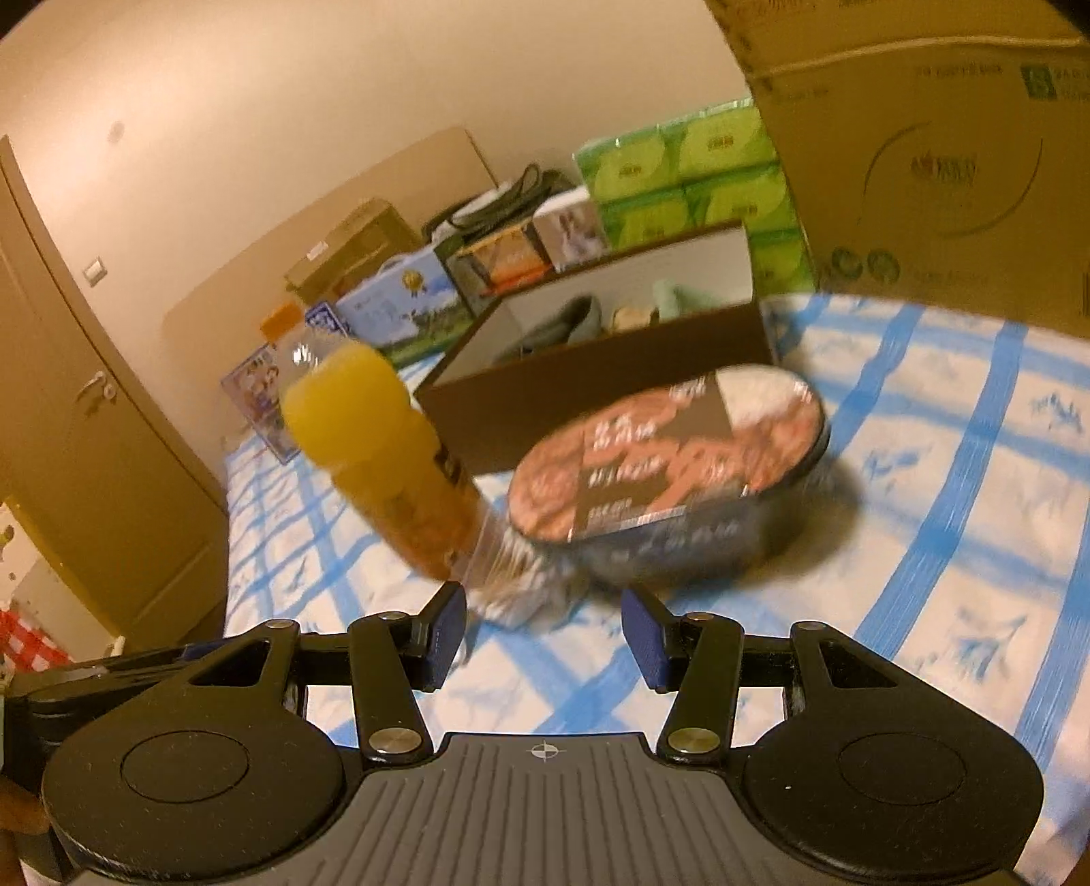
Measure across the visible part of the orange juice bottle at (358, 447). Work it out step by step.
Real size ≈ 7.6 cm
Endpoints: (329, 474), (410, 400)
Size in pixels = √((410 − 329)² + (474 − 400)²) = 110 px
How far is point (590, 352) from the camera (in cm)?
39.8
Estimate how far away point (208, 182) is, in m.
1.295
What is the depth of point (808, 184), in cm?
42.5
